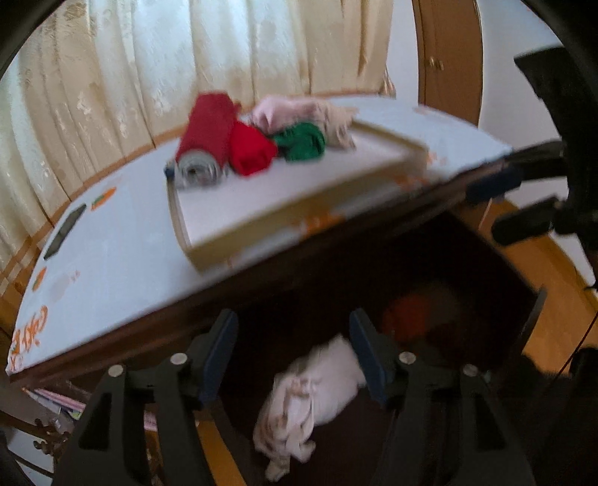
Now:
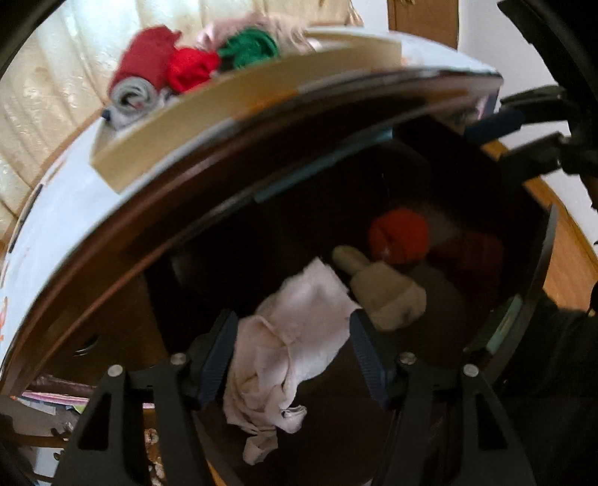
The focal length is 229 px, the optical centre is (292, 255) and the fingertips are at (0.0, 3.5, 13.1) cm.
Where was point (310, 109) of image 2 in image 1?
[352, 229]
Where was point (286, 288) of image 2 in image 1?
[313, 353]
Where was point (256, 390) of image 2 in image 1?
[282, 428]
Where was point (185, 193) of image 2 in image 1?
[254, 285]
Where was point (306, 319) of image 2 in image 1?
[325, 377]
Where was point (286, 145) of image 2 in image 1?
[330, 254]
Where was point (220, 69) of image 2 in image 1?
[276, 157]
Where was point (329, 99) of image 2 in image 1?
[367, 219]
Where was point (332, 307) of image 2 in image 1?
[346, 371]
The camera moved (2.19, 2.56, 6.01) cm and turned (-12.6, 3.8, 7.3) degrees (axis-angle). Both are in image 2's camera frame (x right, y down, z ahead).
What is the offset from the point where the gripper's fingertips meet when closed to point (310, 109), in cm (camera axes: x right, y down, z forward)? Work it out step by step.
Same point in image 1: (352, 229)
Lens distortion: too large to triangulate
Estimated depth ≈ 13.0 cm
Right of the camera ≈ 1.2 cm
Down from the camera ≈ -9.7 cm
From the fingertips = (right, down, depth) − fingertips = (1.2, -9.7, 13.0) − (0.0, 3.5, 13.1) = (1.2, -13.2, -0.1) cm
Between the fingers? no
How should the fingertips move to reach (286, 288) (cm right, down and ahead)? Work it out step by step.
Same point in image 1: (313, 353)
Lens distortion: too large to triangulate
Estimated depth ≈ 17.2 cm
Right of the camera = (x − centre x) × depth ÷ focal length = (286 − 292) × 17.2 ÷ 229 = -0.5 cm
Down from the camera = (y − centre y) × depth ÷ focal length = (288 − 255) × 17.2 ÷ 229 = 2.5 cm
From the fingertips = (right, down, depth) − fingertips = (-0.5, 2.5, 17.2) − (0.0, 3.5, 13.1) = (-0.5, -1.0, 4.1) cm
Between the fingers? no
